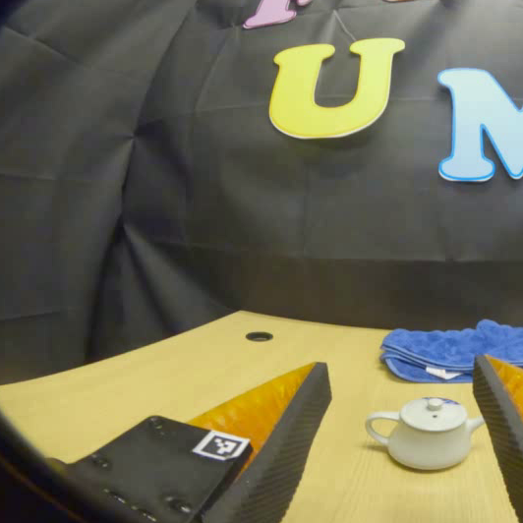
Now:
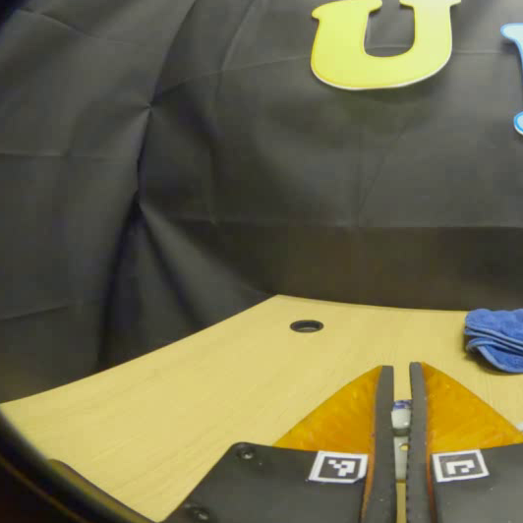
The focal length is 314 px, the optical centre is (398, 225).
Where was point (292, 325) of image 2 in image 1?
[247, 335]
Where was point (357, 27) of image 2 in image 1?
[310, 75]
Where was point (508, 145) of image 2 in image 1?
[434, 188]
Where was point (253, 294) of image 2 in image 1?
[219, 309]
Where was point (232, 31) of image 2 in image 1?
[206, 73]
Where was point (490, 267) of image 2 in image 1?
[414, 293]
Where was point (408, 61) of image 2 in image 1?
[349, 112]
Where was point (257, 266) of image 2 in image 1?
[223, 286]
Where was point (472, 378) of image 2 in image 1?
[378, 384]
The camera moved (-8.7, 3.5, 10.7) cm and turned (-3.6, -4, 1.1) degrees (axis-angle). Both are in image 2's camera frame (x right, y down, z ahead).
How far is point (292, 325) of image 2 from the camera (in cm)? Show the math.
Match in image 1: (247, 335)
Lens distortion: too large to triangulate
Depth ≈ 48.1 cm
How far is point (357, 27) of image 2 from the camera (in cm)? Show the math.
Match in image 1: (310, 75)
Lens distortion: too large to triangulate
Depth ≈ 57.1 cm
